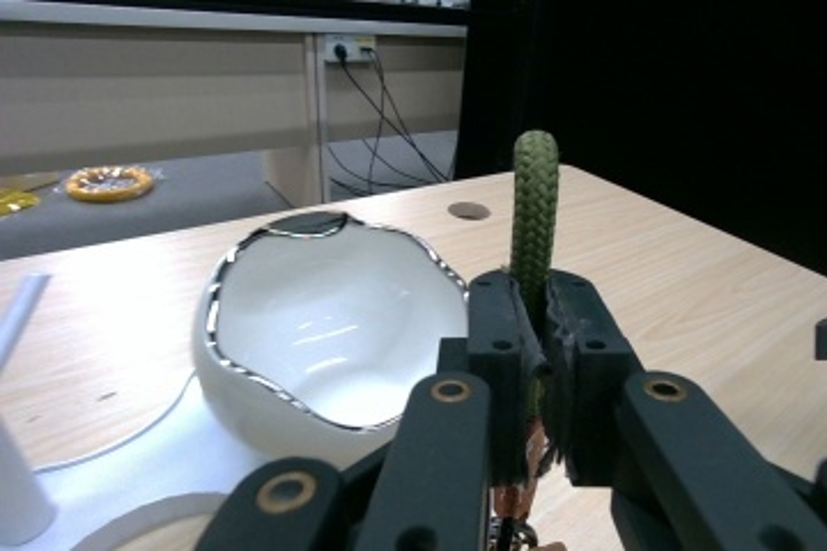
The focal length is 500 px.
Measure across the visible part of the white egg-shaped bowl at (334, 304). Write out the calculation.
Real span ~ 13.0 cm
Opposite edges: (241, 439), (393, 228)
Span in the image = sqrt((393 - 241)**2 + (439 - 228)**2) = 260 px
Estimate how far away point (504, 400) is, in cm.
7.9
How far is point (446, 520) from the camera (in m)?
0.049
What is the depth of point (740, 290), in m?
0.488
